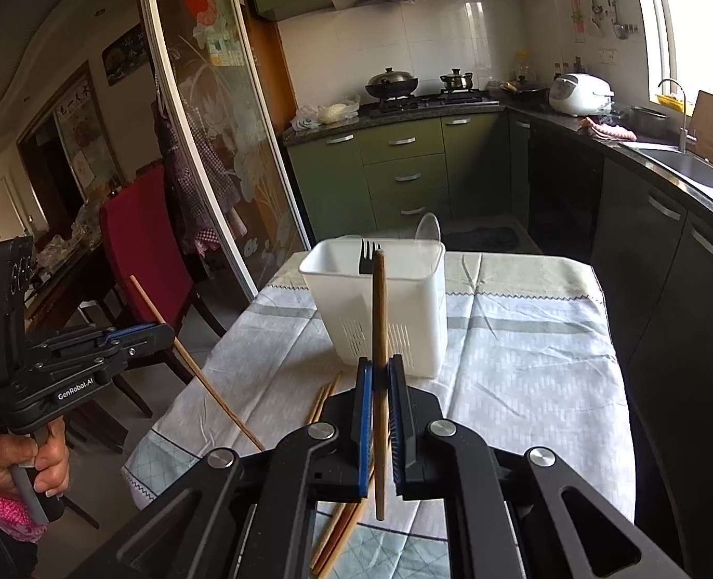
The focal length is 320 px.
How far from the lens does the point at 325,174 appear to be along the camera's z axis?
5.755 ft

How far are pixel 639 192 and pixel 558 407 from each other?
0.782 meters

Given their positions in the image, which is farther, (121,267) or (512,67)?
(512,67)

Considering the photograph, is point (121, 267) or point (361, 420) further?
point (121, 267)

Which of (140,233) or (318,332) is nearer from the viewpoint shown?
(318,332)

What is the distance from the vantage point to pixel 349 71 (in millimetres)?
1800

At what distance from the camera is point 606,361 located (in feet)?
0.988

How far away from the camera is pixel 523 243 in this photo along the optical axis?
1.663m

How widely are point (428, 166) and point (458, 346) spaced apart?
60.41 inches

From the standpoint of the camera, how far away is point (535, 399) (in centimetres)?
30.5

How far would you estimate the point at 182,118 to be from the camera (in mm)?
755

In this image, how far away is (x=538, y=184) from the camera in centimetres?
132.2

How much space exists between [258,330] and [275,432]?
0.203m

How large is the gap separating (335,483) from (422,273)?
11.13 inches

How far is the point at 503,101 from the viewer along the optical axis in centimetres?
149.3

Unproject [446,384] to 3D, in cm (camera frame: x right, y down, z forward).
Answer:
(10.5, 11.2, 35.6)

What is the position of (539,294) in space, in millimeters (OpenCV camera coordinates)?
(274, 8, 426)

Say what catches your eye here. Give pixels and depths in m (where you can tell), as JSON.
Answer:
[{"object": "loose chopsticks", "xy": [332, 536], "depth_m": 0.241}, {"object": "fork", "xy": [369, 255]}]
